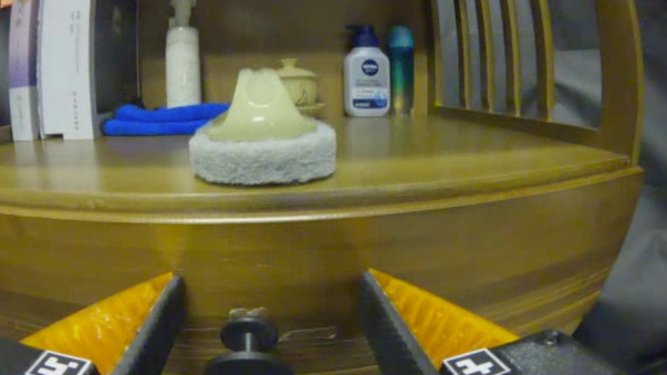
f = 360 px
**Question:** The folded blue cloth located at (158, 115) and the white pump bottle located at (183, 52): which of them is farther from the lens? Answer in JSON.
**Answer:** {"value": "white pump bottle"}

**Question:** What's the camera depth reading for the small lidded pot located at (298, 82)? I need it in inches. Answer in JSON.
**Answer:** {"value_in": 15}

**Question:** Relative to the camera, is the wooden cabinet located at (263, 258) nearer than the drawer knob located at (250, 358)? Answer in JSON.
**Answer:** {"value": false}

